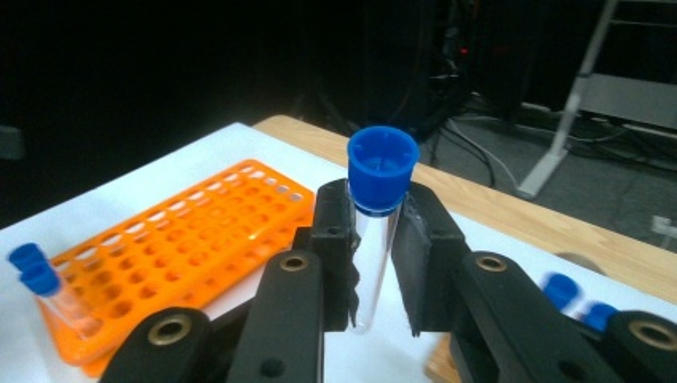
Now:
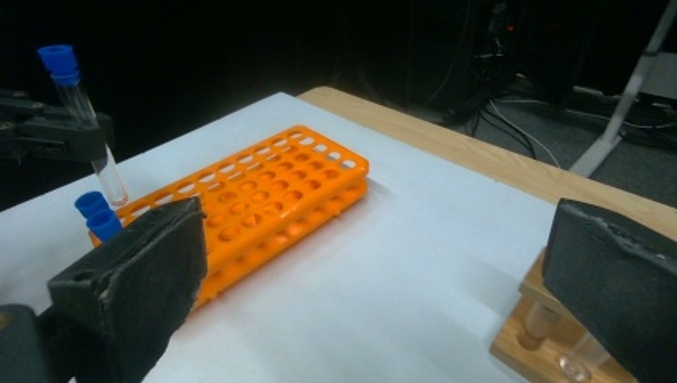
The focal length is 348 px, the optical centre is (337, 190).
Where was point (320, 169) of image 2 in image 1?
[268, 203]
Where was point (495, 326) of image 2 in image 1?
[430, 348]
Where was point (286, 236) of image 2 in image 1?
[236, 270]
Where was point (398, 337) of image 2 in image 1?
[341, 365]
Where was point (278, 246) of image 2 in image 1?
[227, 281]
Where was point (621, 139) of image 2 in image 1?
[568, 152]
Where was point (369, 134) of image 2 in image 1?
[321, 163]
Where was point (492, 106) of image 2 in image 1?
[451, 123]
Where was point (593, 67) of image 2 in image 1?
[539, 86]
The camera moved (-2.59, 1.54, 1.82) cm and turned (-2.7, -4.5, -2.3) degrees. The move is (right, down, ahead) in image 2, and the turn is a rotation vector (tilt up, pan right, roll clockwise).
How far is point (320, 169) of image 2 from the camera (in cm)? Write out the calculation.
Match in image 1: (268, 203)
Lens distortion: small
Without the rotation = (268, 203) rotated by (2.7, 4.5, 2.3) degrees = (296, 184)
Disparity in x = 296 - 320 = -24 px
Pixels from centre = 296 - 337 = -41 px
Depth = (focal length * move right - pixels from centre * move ahead) / disparity = (348 * (-2.59) - (-41) * 1.82) / (-24) = (-901.32 - (-74.62)) / (-24) = -826.7 / (-24) = 34.4 cm
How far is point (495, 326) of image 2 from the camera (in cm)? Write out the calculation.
Match in image 1: (430, 348)
Lens distortion: small
Without the rotation = (430, 348) rotated by (2.7, 4.5, 2.3) degrees = (452, 336)
Disparity in x = 452 - 495 = -43 px
Pixels from centre = 452 - 337 = 115 px
Depth = (focal length * move right - pixels from centre * move ahead) / disparity = (348 * (-2.59) - 115 * 1.82) / (-43) = (-901.32 - 209.3) / (-43) = -1110.62 / (-43) = 25.8 cm
